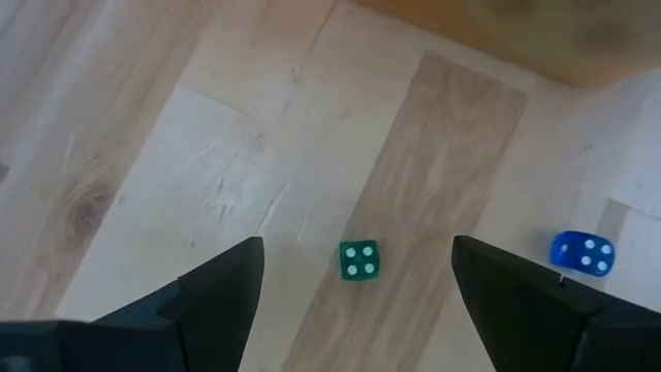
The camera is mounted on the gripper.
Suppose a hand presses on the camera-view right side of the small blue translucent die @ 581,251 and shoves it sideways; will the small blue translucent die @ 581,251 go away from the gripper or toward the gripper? toward the gripper
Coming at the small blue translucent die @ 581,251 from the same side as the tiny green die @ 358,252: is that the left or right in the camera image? left
